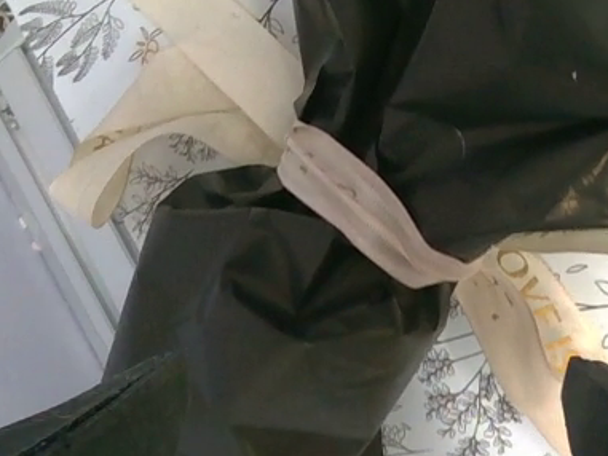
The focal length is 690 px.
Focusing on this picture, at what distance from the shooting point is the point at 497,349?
20.4 centimetres

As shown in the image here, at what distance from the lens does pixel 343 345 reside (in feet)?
0.556

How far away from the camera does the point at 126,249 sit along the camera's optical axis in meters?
0.299

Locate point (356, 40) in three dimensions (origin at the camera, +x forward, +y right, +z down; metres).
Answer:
(0.173, 0.013, -0.046)

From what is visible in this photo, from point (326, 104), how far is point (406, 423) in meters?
0.128

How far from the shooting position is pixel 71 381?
13.96 inches

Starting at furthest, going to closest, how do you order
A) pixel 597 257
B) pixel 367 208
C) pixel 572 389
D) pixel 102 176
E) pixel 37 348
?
pixel 37 348
pixel 102 176
pixel 597 257
pixel 367 208
pixel 572 389

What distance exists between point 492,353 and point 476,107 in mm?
88

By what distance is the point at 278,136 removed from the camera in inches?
9.69

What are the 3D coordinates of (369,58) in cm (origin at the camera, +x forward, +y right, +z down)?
(17.3, 1.7, -4.2)

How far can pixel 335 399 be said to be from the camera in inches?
7.13

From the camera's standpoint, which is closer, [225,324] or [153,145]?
[225,324]

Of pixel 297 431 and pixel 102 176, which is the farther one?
pixel 102 176

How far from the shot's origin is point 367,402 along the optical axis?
0.184 m

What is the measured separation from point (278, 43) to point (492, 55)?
0.115 metres

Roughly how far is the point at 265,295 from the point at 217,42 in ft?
0.372

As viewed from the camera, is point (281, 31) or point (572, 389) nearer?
point (572, 389)

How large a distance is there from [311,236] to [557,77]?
70 mm

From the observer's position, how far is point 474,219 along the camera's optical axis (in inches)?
6.06

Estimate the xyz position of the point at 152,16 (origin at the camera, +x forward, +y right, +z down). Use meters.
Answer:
(0.268, -0.055, -0.077)

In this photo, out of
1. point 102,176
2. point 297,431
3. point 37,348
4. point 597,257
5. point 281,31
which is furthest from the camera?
point 37,348

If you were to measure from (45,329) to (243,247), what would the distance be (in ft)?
0.694

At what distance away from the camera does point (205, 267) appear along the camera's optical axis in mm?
189
